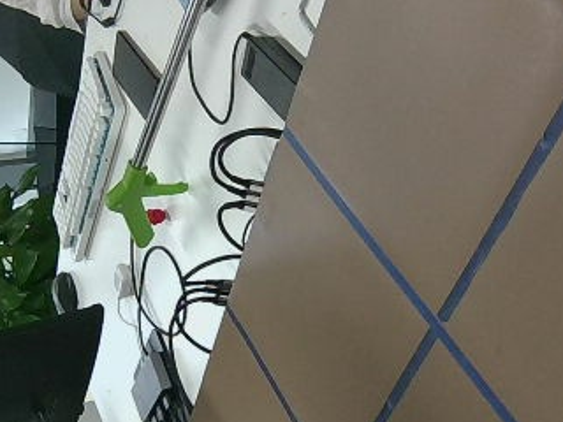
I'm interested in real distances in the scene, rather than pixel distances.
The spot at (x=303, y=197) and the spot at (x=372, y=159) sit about eleven centimetres from each other.
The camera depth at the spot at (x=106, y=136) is one hundred twenty-nine centimetres.
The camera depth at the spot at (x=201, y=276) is one hundred five centimetres.
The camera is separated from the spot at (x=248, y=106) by ninety-three centimetres.
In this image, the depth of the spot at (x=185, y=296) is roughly one hundred three centimetres.
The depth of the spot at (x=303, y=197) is seventy-three centimetres.
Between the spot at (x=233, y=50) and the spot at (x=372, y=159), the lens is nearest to the spot at (x=372, y=159).
